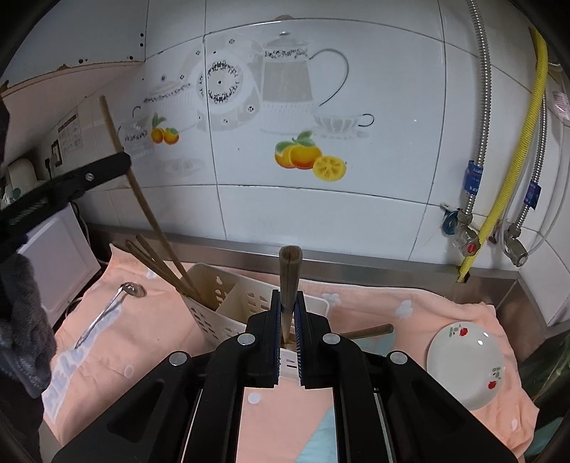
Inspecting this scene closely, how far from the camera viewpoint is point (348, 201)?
0.31 m

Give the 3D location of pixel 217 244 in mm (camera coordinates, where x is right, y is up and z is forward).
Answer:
(-123, -3, 390)

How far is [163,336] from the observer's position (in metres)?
0.34

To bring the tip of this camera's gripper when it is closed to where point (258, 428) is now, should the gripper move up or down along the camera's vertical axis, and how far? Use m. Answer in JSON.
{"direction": "down", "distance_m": 0.225}

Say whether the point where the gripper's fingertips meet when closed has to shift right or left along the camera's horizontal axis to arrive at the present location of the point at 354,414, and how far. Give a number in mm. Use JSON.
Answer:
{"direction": "right", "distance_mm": 17}

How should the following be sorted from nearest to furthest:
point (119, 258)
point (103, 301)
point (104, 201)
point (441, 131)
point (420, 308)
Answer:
point (441, 131) < point (420, 308) < point (103, 301) < point (104, 201) < point (119, 258)

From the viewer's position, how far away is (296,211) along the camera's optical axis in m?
0.33

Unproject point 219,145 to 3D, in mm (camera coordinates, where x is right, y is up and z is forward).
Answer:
(-97, 145, 295)

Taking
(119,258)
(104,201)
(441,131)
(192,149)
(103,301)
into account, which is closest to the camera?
(441,131)

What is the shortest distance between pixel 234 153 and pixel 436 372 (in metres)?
0.48

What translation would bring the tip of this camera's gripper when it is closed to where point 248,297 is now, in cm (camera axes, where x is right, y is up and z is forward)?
(-5.2, -4.2, 17.2)

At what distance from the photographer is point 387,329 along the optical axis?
136 millimetres

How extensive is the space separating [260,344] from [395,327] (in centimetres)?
37.1

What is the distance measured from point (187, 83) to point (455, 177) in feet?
1.38

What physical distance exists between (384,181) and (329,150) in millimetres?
87

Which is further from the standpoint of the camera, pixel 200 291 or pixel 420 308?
pixel 420 308

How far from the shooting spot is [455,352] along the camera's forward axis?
0.27 m

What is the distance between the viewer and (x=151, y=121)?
284 millimetres

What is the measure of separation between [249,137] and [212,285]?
224mm

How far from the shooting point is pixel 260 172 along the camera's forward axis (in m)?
0.31

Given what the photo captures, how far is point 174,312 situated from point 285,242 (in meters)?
0.27

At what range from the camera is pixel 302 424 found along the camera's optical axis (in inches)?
9.03

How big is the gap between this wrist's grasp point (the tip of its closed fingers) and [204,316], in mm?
183

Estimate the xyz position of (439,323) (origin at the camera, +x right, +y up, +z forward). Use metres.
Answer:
(0.296, -0.155, 0.322)

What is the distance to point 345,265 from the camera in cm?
34.3

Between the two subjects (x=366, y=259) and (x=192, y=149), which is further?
(x=366, y=259)

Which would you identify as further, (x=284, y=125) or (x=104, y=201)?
(x=104, y=201)
